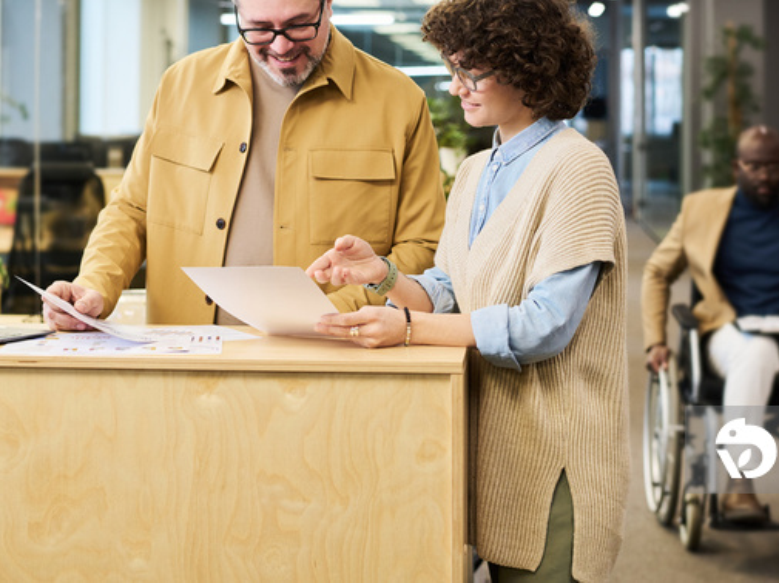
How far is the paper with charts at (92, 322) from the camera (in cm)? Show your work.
Edge pixels: (14, 277), (178, 335)
Actual size ≈ 28.5 cm
Apparent size = √((178 - 14)² + (335 - 277)²) = 174 px
Focal length ≈ 1050 px
Depth = focal length × actual size / apparent size = 1050 × 28.5 / 174 = 172.0 cm
